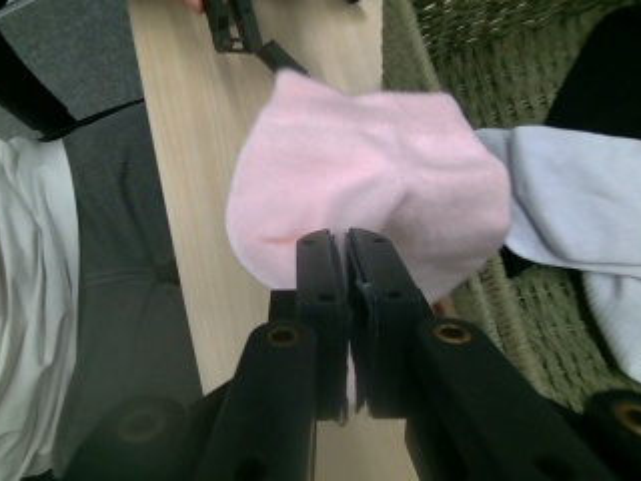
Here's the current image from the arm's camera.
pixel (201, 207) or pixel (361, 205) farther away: Pixel (201, 207)
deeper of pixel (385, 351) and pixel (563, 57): Pixel (563, 57)
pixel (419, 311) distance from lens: 7.9 centimeters
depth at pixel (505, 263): 29.2 centimeters
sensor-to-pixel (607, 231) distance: 26.5 centimeters
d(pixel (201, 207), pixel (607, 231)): 28.1 centimeters
